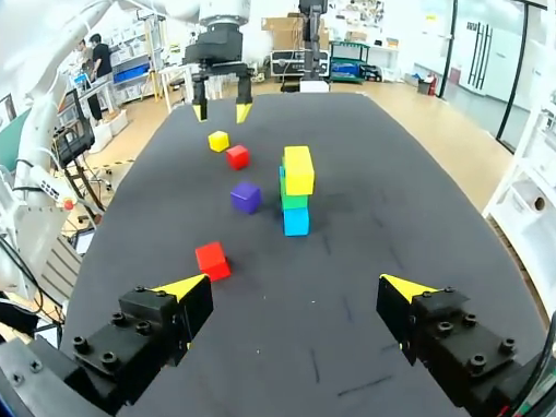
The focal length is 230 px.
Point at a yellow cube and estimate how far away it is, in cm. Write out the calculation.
Location: (299, 171)
Opposite edges: (285, 172), (312, 169)
Size in the image = √((312 - 285)² + (172 - 169)²) = 27 px
True size ≈ 3.0 cm
Depth = focal length · true size / size in the image = 230 · 3.0 / 27 = 25.6 cm
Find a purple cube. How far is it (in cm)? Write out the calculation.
Location: (246, 197)
Opposite edges: (246, 182), (246, 212)
Size in the image = 212 - 182 = 30 px
True size ≈ 4.2 cm
Depth = focal length · true size / size in the image = 230 · 4.2 / 30 = 32.2 cm
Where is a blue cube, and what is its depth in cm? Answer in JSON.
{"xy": [297, 224], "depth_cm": 28.9}
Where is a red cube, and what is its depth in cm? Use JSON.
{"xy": [212, 260], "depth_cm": 23.0}
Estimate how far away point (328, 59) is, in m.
3.483
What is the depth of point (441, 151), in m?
2.075
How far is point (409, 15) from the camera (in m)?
3.316
